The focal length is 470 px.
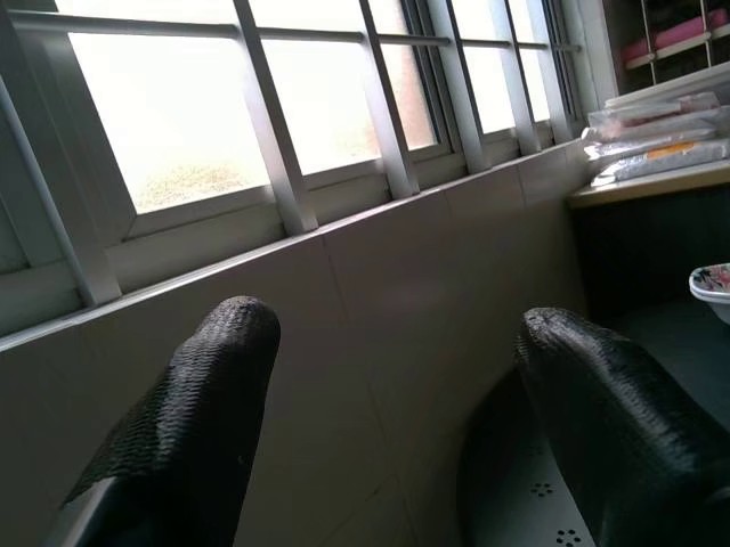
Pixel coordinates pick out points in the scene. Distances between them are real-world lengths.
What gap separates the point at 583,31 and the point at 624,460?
54.22 inches

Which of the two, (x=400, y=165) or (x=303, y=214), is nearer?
(x=303, y=214)

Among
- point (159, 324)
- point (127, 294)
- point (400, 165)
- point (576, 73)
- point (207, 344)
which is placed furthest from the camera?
point (576, 73)

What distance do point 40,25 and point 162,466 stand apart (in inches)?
15.00

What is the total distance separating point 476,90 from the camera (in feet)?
2.712

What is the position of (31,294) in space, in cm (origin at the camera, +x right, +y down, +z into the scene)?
(-23.3, 1.5, 32.1)

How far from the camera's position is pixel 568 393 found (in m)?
0.080

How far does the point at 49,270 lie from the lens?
12.98 inches

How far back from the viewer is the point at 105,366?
0.273m

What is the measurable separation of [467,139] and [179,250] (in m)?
0.523

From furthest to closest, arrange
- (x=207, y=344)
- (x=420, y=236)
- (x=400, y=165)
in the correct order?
(x=400, y=165), (x=420, y=236), (x=207, y=344)

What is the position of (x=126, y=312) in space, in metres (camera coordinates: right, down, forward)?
(-0.148, 0.024, 0.285)

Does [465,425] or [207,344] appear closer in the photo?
[207,344]

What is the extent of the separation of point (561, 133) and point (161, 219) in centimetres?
89.1

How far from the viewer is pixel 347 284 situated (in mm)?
422

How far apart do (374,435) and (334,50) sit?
447mm

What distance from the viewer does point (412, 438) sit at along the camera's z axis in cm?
47.2

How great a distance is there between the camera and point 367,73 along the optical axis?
22.80 inches

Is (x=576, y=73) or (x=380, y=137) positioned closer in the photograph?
(x=380, y=137)

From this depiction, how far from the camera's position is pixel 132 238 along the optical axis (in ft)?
1.235

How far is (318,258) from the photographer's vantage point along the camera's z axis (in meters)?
0.401

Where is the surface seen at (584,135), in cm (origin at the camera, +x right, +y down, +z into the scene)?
(41.6, -26.6, 89.1)

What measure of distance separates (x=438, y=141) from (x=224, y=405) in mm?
726
